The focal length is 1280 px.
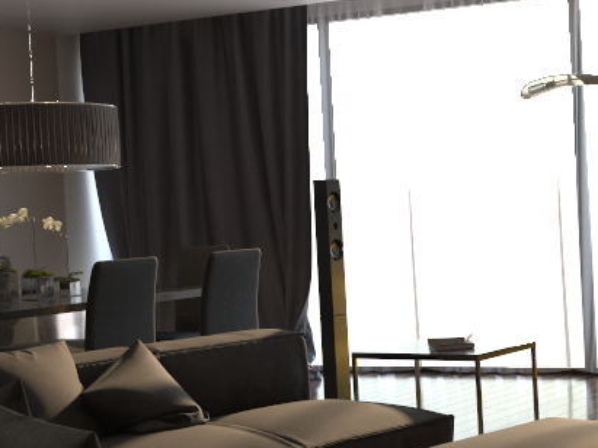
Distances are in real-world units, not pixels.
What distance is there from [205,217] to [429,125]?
74.6 inches

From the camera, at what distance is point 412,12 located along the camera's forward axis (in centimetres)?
864

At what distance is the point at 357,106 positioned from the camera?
8938 mm

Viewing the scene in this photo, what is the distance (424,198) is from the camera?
8.68m

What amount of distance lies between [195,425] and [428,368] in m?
4.45

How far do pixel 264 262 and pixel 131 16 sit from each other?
189 centimetres

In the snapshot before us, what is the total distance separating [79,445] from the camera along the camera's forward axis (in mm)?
2614

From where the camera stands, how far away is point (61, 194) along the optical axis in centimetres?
981

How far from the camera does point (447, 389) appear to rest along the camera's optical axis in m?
7.88

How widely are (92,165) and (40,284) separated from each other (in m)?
0.67

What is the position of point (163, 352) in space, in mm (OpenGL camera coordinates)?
(-476, -465, -4790)

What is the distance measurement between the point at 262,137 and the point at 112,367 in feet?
15.6

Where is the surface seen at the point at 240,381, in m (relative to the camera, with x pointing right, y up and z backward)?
(-0.21, -0.59, -4.92)

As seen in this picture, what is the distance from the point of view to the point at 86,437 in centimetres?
261

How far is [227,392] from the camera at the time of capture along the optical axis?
488cm

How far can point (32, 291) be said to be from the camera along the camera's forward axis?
6.74m

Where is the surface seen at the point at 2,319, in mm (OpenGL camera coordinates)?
(-1277, -420, -5967)

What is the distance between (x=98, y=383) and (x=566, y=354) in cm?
442
